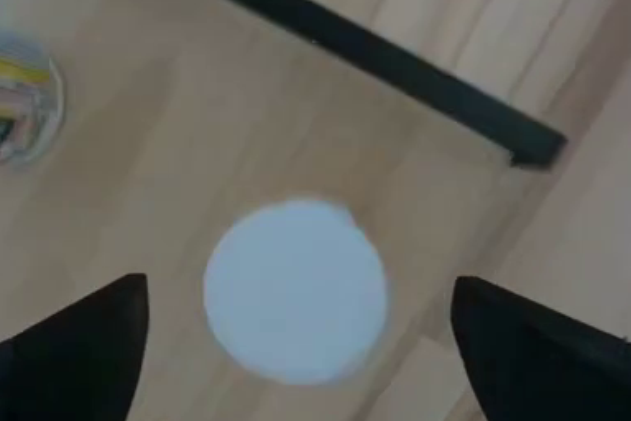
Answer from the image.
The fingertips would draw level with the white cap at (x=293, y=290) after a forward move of 1.8 cm.
